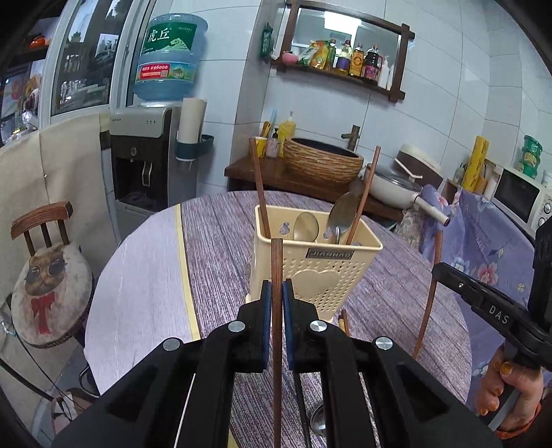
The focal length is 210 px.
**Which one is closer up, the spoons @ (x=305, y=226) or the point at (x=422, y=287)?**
The spoons @ (x=305, y=226) is nearer.

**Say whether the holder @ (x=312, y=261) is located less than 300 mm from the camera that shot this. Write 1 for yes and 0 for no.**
1

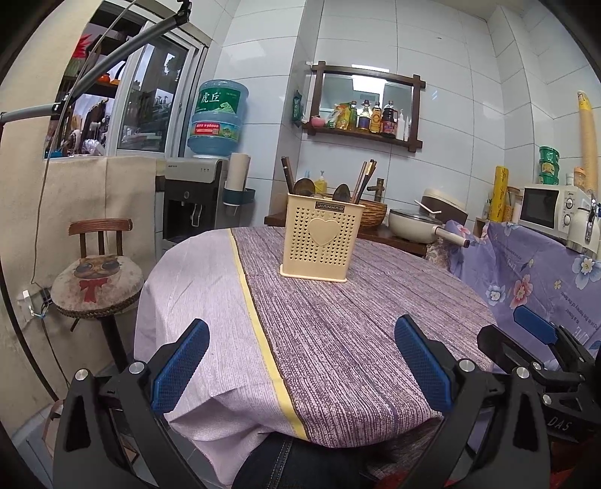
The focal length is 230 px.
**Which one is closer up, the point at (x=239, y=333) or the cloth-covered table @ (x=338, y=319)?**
The point at (x=239, y=333) is nearer.

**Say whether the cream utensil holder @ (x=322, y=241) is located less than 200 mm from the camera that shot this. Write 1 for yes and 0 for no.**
0

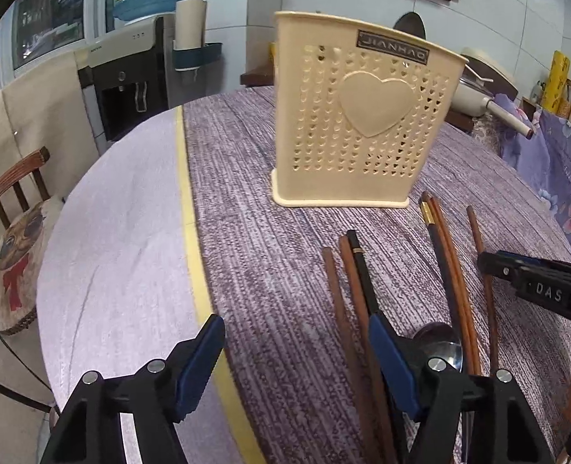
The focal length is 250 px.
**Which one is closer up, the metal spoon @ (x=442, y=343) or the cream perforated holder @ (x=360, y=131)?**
The metal spoon is nearer.

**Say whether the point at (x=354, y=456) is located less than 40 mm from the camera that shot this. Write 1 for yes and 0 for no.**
0

